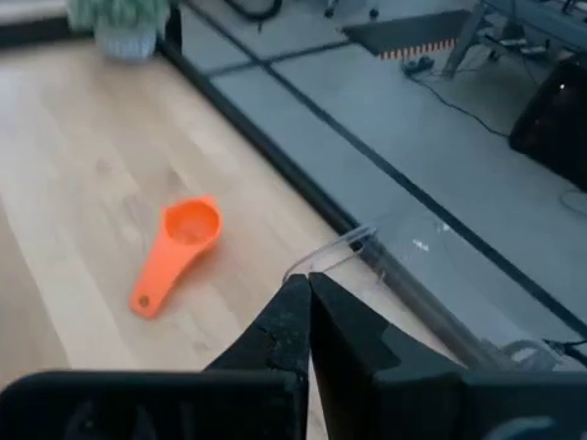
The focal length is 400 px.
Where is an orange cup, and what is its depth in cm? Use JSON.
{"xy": [191, 223], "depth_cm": 42.1}
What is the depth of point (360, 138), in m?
2.064
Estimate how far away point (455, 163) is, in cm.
203.0
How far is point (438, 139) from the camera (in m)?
2.152
